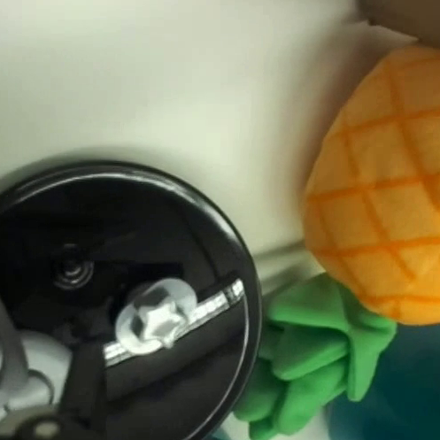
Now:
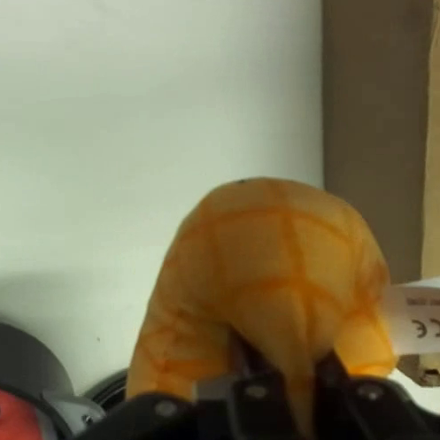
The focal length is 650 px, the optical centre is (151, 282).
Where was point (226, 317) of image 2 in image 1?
moved
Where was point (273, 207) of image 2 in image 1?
moved
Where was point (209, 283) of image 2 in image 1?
moved
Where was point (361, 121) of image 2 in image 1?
out of view
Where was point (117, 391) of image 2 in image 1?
out of view
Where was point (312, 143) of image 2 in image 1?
out of view
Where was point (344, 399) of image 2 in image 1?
on the gripper
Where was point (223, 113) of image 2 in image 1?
out of view
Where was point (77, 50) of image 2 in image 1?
out of view
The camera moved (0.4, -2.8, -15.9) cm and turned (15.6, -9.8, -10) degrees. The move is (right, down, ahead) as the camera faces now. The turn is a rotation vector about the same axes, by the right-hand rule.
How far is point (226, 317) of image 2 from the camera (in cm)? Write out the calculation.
In image 1: it moved, so can't triangulate
Estimated depth ≈ 15.5 cm
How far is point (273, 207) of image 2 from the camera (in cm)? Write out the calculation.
In image 1: it moved, so can't triangulate
Estimated depth ≈ 16.4 cm
